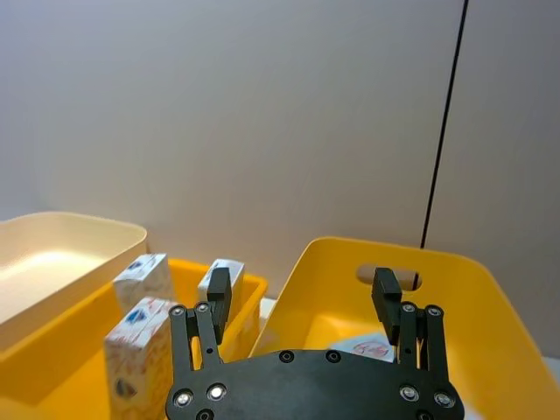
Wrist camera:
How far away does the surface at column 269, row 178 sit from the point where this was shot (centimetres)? ~45.7 centimetres
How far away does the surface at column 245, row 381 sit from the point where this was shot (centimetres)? ~11.0 centimetres
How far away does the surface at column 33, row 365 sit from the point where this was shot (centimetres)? ~31.4 centimetres
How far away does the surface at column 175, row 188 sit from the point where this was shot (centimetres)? ~50.9 centimetres
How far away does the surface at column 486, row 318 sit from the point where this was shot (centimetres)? ~35.0 centimetres
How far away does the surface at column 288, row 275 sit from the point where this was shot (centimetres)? ~49.5 centimetres
